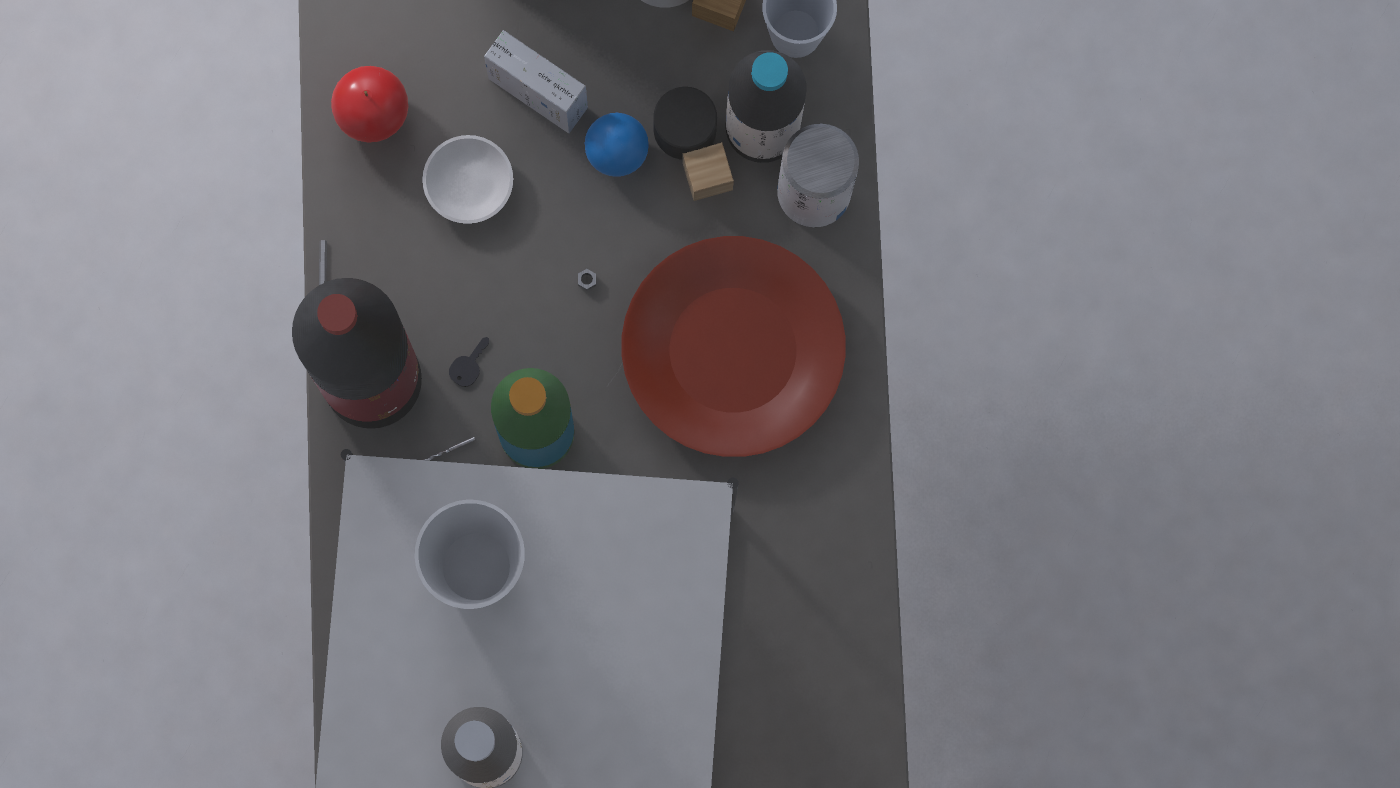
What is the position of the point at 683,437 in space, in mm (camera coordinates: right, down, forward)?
(-14, 38, 2760)

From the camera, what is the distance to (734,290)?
2801 mm

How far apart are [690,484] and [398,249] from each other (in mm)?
393

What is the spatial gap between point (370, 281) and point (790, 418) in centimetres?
39.3

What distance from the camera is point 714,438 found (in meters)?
2.766

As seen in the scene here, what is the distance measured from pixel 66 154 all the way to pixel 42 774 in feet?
2.324

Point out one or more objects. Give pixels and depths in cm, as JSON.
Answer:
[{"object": "bottle", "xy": [357, 352], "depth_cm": 252.3}, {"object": "plate", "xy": [733, 346], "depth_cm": 279.3}]

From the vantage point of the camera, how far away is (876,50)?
3657 mm

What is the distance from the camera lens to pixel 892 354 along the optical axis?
359.8 cm

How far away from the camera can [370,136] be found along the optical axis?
278.2cm

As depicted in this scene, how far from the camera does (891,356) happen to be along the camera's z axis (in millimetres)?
3598

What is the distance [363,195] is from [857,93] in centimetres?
45.2

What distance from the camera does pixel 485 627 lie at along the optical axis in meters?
2.574

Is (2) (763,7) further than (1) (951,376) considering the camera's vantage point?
No

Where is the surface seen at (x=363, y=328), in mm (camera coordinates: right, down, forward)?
(-268, -52, 2512)

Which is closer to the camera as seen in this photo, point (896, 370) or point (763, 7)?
point (763, 7)

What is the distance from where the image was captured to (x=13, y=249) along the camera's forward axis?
3606 millimetres

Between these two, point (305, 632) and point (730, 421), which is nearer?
point (730, 421)
